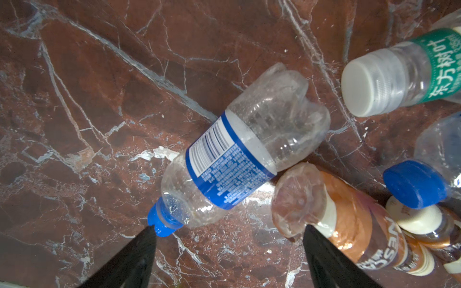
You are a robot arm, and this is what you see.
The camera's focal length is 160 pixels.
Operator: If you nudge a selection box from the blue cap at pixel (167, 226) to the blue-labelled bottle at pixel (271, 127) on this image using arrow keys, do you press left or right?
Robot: right
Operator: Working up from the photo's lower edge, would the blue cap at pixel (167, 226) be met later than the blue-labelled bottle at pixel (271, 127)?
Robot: no
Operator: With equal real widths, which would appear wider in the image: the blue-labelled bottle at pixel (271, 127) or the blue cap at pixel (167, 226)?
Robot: the blue-labelled bottle
